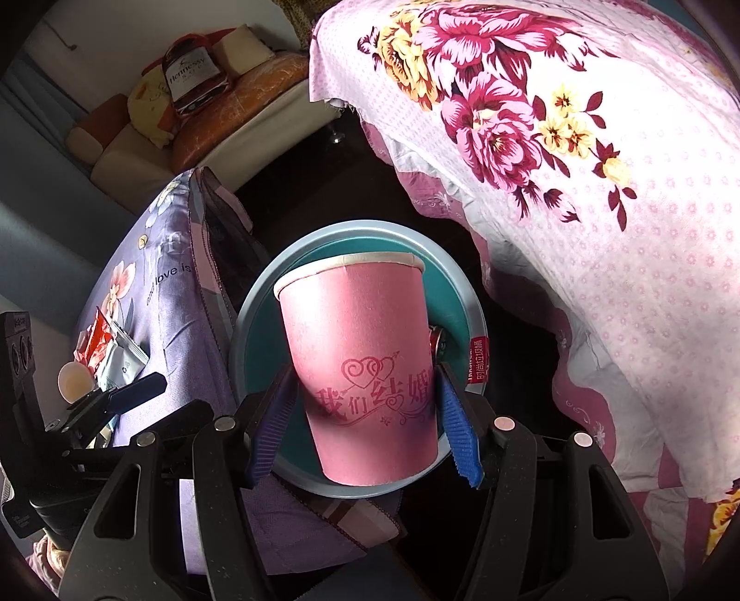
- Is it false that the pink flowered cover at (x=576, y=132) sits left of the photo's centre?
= yes
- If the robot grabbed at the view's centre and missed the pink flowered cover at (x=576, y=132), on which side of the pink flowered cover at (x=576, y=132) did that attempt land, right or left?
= left
